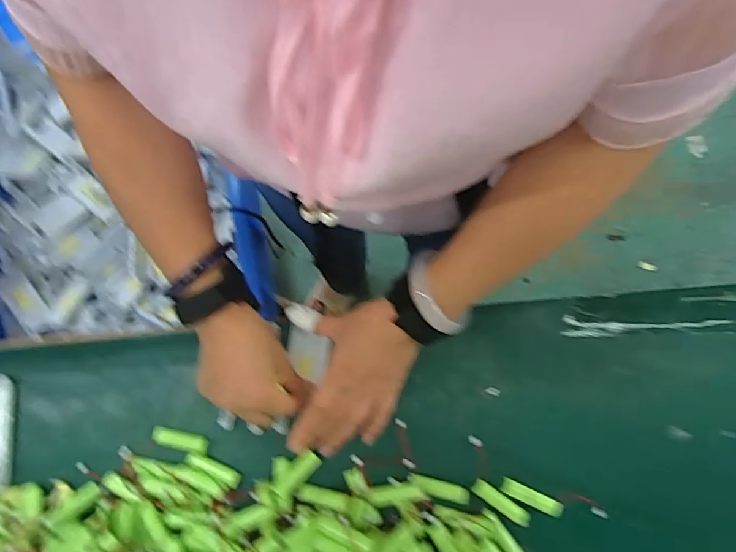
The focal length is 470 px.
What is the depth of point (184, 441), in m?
0.448
